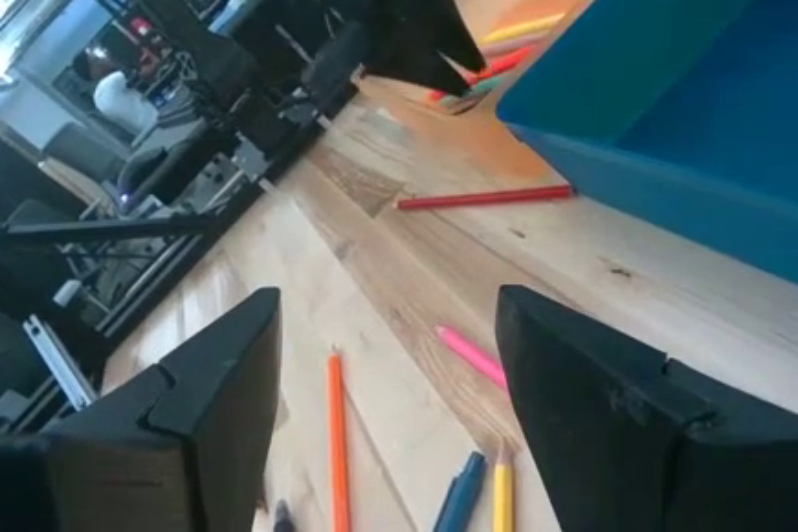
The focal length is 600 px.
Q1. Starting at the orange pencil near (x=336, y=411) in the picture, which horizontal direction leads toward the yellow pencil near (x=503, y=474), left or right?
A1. right

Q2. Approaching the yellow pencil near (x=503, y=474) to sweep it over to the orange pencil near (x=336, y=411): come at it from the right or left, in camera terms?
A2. right

